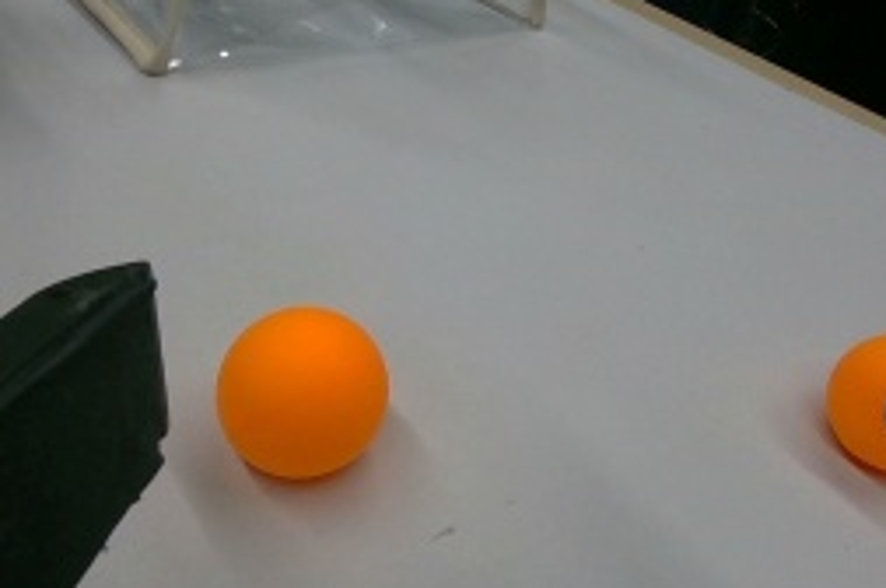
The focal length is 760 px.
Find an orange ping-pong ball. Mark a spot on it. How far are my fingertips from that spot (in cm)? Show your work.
Where the fingertips would meet: at (520, 302), depth ≈ 11.2 cm
Orange ping-pong ball: at (306, 379), depth ≈ 16.6 cm
Ahead = object depth - fingertip depth = 16.6 - 11.2 = 5.4 cm
Right of the fingertips ≈ -4.2 cm
Down from the fingertips ≈ 2.1 cm
Distance = √(ahead² + right² + down²) = √(5.4² + (-4.2)² + 2.1²) = 7.2 cm
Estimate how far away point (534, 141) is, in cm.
35.0
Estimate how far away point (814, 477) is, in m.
0.213
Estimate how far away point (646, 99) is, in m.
0.411
